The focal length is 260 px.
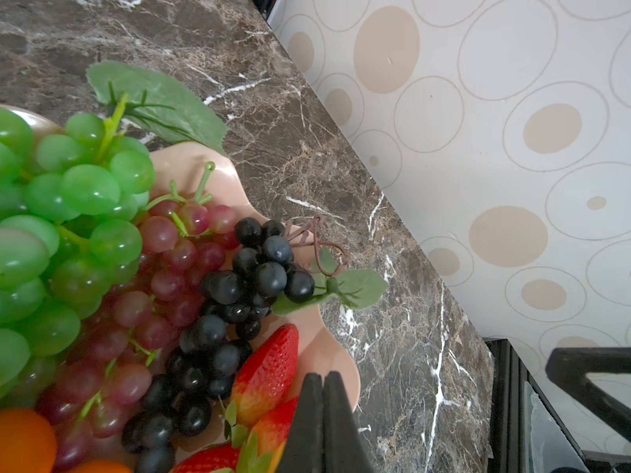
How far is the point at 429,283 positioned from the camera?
16.00 inches

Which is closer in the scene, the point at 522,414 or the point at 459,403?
the point at 459,403

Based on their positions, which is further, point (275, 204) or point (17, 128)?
point (275, 204)

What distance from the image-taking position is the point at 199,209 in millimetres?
163

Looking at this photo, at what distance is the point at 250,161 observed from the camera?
0.287 m

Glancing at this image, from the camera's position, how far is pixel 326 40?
1.452ft

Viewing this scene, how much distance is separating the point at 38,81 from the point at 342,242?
0.952ft

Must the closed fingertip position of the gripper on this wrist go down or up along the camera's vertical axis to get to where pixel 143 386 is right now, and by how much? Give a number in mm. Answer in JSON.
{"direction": "down", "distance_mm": 25}

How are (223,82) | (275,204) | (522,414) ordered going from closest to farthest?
(275,204) < (223,82) < (522,414)

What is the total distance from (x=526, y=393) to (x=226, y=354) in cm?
55.2

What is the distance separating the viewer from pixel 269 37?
0.399 meters

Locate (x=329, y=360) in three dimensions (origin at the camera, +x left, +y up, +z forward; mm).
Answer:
(-10, -82, 187)

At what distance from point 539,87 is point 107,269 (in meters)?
0.470

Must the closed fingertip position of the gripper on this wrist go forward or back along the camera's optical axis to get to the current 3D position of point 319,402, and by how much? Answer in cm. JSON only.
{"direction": "back", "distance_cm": 1.8}

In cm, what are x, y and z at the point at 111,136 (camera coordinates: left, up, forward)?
(9.6, 4.4, 12.7)

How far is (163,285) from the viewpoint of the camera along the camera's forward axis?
15.3 centimetres

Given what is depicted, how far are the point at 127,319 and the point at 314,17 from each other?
492mm

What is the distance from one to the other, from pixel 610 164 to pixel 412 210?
10.08 inches

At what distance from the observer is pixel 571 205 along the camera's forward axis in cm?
36.1

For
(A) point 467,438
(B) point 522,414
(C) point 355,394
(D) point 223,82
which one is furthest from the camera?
(B) point 522,414

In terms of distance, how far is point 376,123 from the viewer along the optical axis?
0.457m

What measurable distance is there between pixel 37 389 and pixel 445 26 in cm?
50.2

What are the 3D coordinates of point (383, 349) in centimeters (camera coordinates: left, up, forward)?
(-7.7, -12.0, 29.9)

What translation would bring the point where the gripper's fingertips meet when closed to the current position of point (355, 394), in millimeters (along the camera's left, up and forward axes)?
(-25, -47, 80)

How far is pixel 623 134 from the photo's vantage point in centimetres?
30.5

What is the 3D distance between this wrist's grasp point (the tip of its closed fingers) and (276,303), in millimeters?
71

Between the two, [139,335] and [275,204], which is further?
[275,204]
